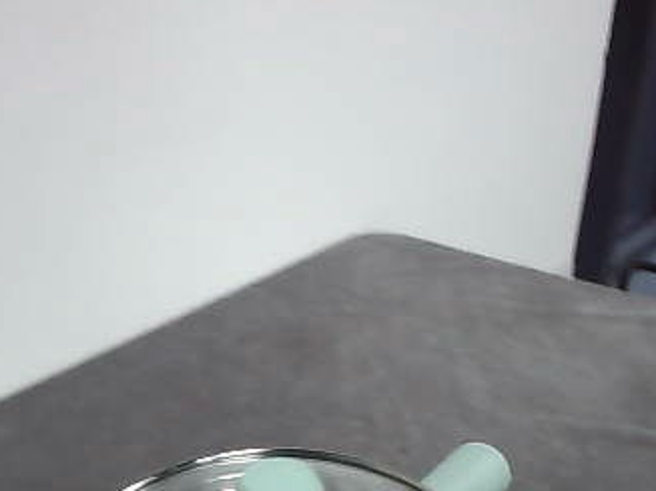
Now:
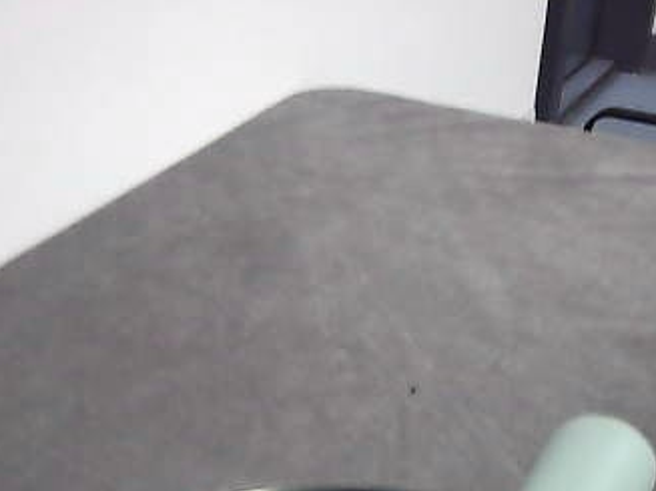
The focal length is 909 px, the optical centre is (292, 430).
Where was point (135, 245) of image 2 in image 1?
[216, 337]
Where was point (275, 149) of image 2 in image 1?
[331, 276]
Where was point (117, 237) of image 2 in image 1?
[204, 331]
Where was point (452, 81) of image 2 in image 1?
[492, 232]
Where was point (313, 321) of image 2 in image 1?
[340, 399]
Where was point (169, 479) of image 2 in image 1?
out of view
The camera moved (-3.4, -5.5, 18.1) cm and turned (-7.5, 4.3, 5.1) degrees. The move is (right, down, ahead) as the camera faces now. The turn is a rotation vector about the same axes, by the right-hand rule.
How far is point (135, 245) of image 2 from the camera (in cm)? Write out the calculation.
Match in image 1: (216, 337)
Lens distortion: small
Without the rotation = (216, 337) rotated by (7.5, -4.3, -5.1) degrees = (131, 224)
Shift in y = 224 - 245 = -21 px
Pixels from centre = 224 - 430 = -206 px
Depth = (focal length * move down - pixels from centre * move ahead) / shift = (909 * (-5.5) - (-206) * 18.1) / (-21) = (-4999.5 - (-3728.6)) / (-21) = -1270.9 / (-21) = 60.5 cm
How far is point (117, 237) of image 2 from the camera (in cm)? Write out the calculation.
Match in image 1: (204, 331)
Lens distortion: small
Without the rotation = (204, 331) rotated by (7.5, -4.3, -5.1) degrees = (117, 218)
Shift in y = 218 - 237 = -19 px
Pixels from centre = 218 - 430 = -212 px
Depth = (focal length * move down - pixels from centre * move ahead) / shift = (909 * (-5.5) - (-212) * 18.1) / (-19) = (-4999.5 - (-3837.2)) / (-19) = -1162.3 / (-19) = 61.2 cm
